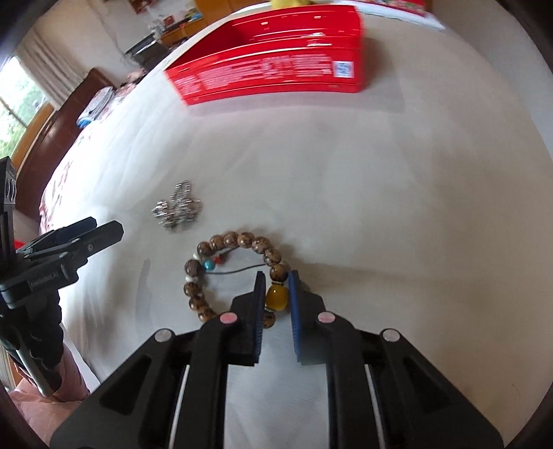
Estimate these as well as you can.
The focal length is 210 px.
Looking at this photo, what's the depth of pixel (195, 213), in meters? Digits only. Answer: 0.169
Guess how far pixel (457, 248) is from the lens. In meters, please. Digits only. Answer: 0.108
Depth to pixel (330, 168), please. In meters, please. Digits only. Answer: 0.154
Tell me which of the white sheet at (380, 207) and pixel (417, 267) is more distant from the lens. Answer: white sheet at (380, 207)
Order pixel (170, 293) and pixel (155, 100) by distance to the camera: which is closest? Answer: pixel (170, 293)
